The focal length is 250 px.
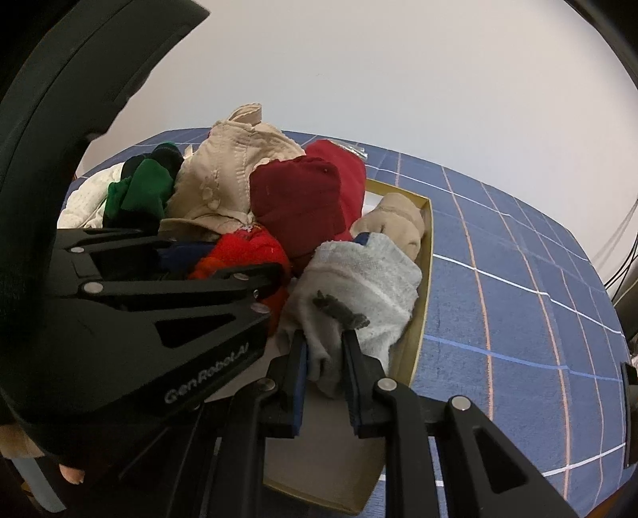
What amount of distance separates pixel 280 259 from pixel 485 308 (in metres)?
0.165

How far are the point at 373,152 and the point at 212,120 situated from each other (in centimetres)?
37.0

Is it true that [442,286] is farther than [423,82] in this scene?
No

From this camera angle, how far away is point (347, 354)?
0.301 feet

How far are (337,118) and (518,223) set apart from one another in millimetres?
371

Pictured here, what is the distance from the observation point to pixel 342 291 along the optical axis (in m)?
0.106

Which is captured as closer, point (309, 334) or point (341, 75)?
point (309, 334)

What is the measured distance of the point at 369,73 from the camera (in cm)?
31.7

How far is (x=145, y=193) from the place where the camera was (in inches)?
4.70

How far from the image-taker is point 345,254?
4.35 inches

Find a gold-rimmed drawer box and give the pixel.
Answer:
(420,319)

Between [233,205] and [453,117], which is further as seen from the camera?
[453,117]

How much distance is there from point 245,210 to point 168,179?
6.5cm

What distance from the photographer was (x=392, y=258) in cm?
11.3

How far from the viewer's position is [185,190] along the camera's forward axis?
132 mm

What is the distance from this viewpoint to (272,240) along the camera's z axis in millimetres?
128

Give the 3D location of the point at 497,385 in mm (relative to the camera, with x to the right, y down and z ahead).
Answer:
(116, 75, 119)

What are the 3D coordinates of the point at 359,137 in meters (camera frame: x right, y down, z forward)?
(0.069, -0.257, 0.413)
